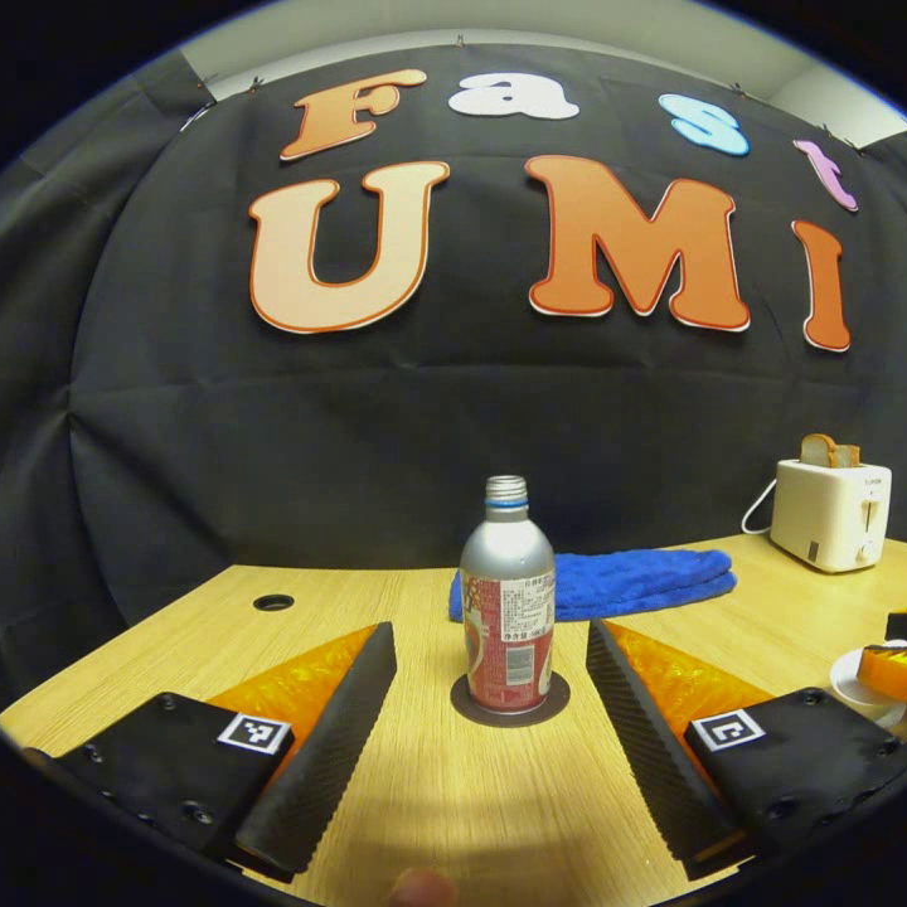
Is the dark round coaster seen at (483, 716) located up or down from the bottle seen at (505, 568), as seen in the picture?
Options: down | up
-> down
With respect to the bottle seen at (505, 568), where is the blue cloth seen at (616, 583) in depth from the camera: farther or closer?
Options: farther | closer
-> farther
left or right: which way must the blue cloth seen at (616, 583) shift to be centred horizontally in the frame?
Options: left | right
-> left
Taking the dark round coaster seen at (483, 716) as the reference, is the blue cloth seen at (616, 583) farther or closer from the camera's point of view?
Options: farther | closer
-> farther
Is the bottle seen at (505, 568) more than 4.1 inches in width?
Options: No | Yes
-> No
